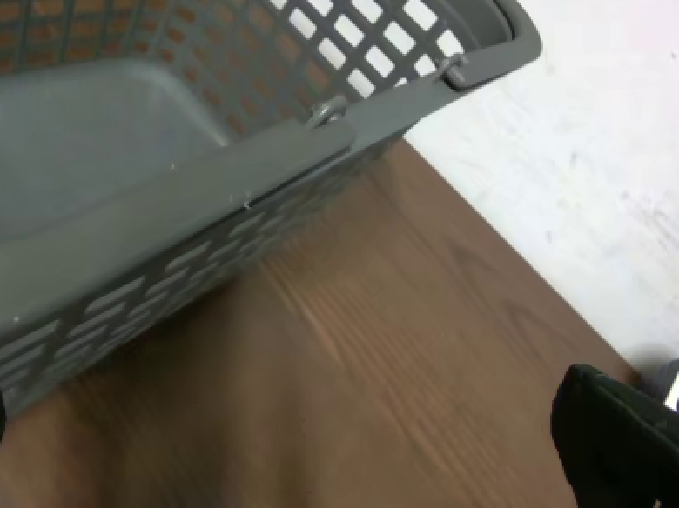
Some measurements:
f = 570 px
<question>Where do I need to move, side to side and up and down, to be pointing at the grey basket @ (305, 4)?</question>
<answer>right by 1.8 centimeters and up by 1.2 centimeters</answer>
<question>Depth estimate for the grey basket, please.</question>
<answer>about 44.1 centimeters</answer>
